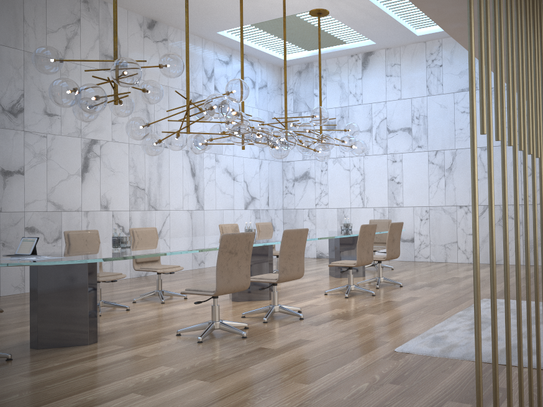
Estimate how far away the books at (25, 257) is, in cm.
458.6
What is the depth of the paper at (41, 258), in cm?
448.1
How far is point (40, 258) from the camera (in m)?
4.48
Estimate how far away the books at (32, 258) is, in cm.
452.7
